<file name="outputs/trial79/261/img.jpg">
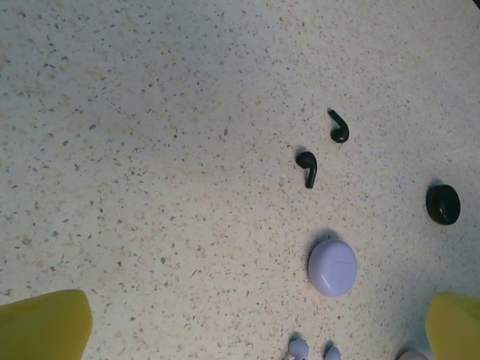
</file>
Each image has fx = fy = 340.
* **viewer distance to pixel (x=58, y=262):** 20 centimeters
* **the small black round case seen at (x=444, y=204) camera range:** 39 centimeters
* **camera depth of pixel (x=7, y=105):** 19 centimeters
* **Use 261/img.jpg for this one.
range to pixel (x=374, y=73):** 37 centimeters
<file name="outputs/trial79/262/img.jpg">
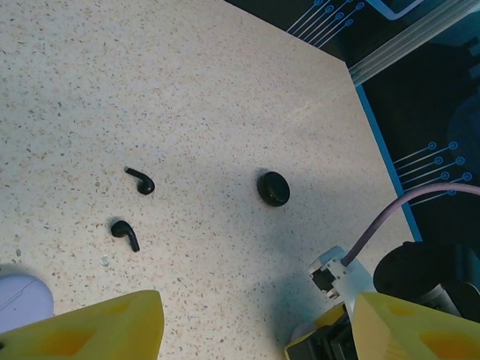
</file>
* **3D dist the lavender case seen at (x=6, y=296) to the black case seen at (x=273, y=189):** 30 centimeters
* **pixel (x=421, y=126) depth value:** 78 centimeters
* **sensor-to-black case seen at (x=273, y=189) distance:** 45 centimeters
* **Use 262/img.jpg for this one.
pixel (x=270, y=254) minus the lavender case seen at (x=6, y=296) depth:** 20 centimeters
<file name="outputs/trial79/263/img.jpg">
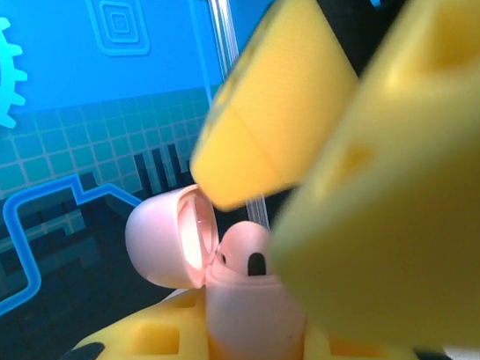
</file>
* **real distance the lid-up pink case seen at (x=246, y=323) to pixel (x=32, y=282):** 56 centimeters
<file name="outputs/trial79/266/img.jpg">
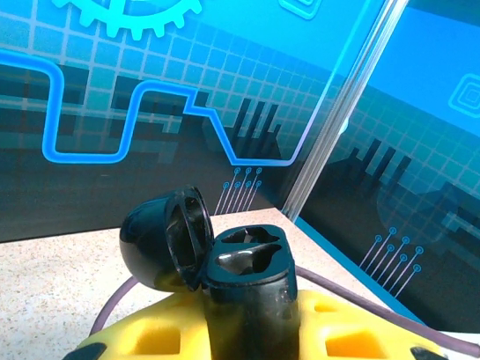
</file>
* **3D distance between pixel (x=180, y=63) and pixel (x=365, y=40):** 50 centimeters
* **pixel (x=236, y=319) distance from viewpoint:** 6 centimeters
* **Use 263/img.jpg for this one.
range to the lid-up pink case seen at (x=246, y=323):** 6 centimeters
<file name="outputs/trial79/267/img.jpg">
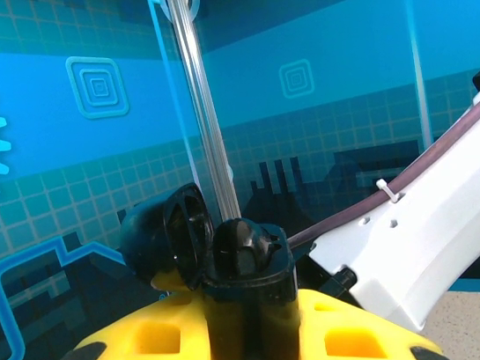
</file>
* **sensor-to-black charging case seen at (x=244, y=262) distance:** 7 centimeters
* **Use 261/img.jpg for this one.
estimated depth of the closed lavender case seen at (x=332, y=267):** 28 centimeters
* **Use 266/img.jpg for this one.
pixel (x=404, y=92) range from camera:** 79 centimeters
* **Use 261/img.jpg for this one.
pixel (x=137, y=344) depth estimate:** 22 centimeters
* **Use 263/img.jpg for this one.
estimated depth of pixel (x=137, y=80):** 66 centimeters
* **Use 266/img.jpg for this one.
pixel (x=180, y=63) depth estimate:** 57 centimeters
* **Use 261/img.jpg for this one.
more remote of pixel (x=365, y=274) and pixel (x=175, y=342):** Pixel (x=365, y=274)
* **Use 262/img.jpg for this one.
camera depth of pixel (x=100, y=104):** 35 centimeters
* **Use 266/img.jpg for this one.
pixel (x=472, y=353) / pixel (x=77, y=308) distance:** 48 centimeters
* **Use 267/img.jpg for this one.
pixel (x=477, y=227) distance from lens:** 18 centimeters
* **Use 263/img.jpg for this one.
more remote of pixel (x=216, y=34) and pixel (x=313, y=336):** Pixel (x=216, y=34)
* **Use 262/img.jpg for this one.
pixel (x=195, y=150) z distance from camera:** 41 centimeters
